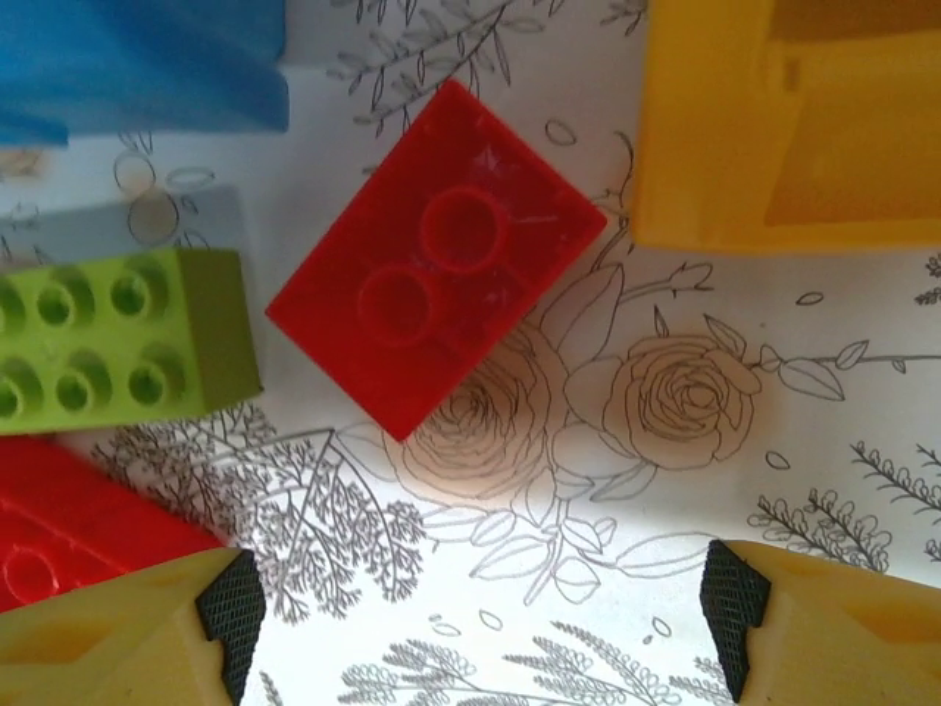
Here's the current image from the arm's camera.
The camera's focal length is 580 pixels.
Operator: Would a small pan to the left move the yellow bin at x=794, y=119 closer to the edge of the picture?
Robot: yes
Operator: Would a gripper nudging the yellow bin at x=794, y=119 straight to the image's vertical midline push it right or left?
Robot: left
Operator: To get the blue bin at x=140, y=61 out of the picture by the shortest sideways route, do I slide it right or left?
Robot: left
